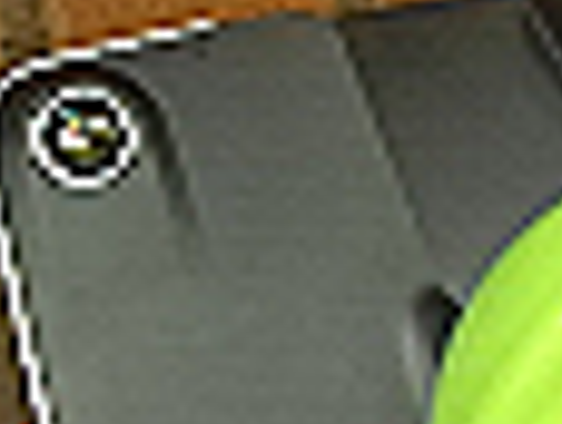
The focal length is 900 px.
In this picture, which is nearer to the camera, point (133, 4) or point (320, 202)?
point (320, 202)

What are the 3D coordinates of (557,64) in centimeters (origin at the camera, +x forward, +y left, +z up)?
(63.6, -19.7, 10.6)

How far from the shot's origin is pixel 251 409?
47.6 centimetres

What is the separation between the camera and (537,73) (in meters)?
0.633

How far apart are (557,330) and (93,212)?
36.9 centimetres

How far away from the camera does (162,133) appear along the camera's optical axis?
1.643 feet

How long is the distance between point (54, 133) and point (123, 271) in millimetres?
84

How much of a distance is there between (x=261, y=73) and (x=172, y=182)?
90 millimetres

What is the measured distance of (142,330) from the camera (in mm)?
473

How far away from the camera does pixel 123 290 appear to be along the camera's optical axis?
0.476m

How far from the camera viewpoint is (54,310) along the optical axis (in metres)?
0.462

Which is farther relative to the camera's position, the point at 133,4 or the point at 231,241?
the point at 133,4

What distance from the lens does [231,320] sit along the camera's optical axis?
48.7 centimetres

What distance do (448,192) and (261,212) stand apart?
5.48 inches

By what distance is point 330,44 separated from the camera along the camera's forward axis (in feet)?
1.814

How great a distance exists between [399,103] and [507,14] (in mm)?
127

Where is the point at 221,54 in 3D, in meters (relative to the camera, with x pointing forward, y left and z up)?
(0.531, 0.036, 0.095)

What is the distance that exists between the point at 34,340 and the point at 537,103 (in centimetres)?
37.4

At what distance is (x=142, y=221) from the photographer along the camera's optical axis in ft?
1.601

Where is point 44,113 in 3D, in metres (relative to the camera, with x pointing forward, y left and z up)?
(0.480, 0.128, 0.054)
